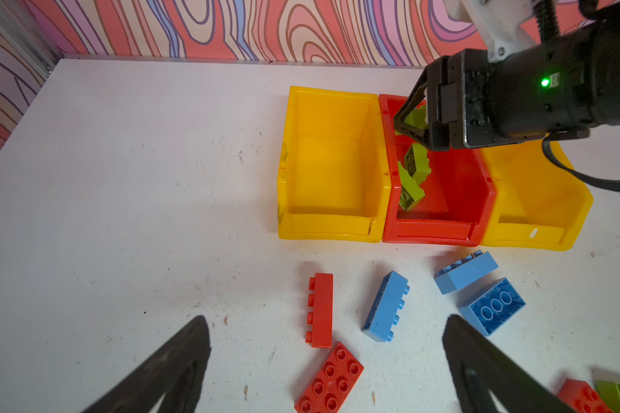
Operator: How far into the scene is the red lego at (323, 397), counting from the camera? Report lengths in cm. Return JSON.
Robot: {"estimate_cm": 22.0}
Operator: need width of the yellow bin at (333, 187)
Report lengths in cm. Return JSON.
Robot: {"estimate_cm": 11.9}
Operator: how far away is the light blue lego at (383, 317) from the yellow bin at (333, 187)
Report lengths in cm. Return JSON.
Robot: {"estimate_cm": 16.6}
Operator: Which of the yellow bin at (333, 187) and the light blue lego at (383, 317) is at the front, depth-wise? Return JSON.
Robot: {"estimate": "light blue lego"}
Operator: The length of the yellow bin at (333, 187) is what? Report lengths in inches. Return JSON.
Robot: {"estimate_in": 7.1}
